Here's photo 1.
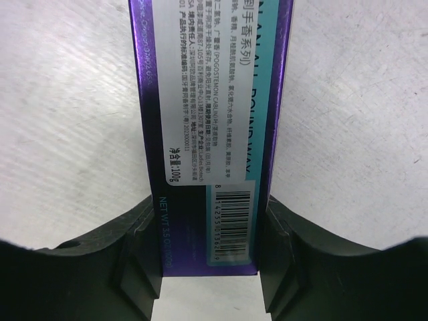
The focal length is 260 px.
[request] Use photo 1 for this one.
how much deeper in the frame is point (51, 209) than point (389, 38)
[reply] 36 millimeters
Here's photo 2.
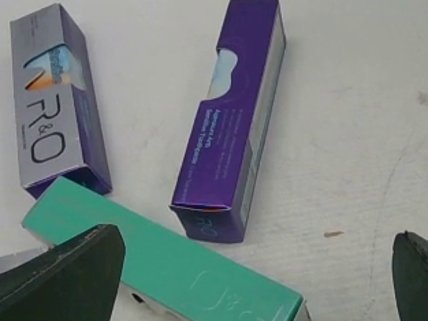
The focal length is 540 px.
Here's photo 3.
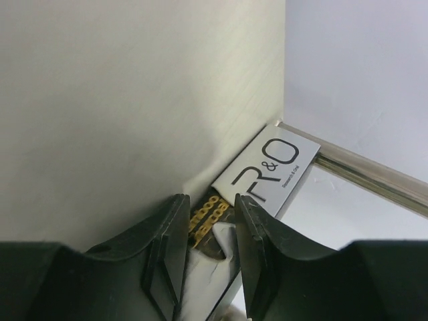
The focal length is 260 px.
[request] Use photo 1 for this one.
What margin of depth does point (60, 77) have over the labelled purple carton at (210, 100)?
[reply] 44 millimeters
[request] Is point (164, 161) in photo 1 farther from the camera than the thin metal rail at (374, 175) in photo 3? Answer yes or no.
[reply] no
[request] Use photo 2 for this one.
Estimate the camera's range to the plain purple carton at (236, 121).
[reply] 356 millimeters
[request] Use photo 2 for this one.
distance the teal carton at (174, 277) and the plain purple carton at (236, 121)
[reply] 113 millimeters
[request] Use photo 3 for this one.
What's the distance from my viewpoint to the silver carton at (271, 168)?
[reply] 167 millimeters
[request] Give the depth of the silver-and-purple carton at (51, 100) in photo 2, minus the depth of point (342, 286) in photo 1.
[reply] 369 millimeters
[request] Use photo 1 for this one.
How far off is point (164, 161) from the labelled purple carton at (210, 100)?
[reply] 28 millimeters
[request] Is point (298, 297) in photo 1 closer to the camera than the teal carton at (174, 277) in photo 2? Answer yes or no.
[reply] yes
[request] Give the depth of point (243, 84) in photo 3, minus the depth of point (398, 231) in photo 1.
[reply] -30 millimeters
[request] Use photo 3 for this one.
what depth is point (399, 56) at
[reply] 277 millimeters
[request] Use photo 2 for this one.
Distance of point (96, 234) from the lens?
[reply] 139 millimeters
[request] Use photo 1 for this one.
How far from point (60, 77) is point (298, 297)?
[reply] 142 millimeters
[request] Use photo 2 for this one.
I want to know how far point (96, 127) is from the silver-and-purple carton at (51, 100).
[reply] 39 millimeters
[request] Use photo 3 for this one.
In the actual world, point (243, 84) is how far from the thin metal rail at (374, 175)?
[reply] 134 millimeters
